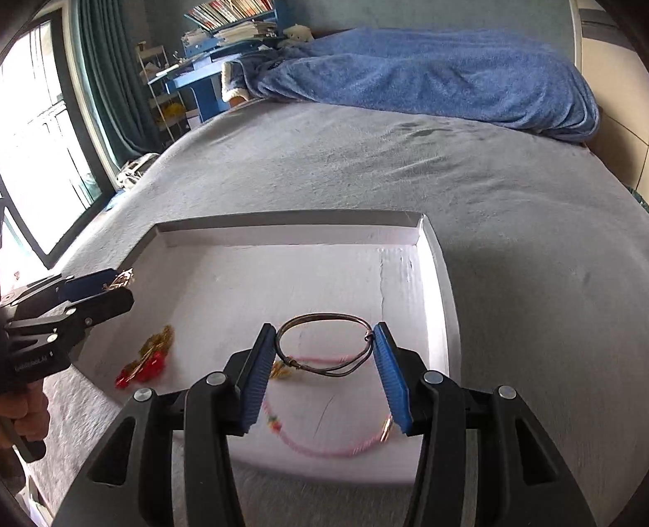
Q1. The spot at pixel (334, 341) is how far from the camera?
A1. 16.7 centimetres or so.

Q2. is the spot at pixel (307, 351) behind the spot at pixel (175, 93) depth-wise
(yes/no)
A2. no

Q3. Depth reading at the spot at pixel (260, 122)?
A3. Maybe 62.9 centimetres.

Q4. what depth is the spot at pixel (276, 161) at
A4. About 40.5 centimetres.

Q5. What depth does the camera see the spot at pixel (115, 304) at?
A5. 12.6 centimetres from the camera.

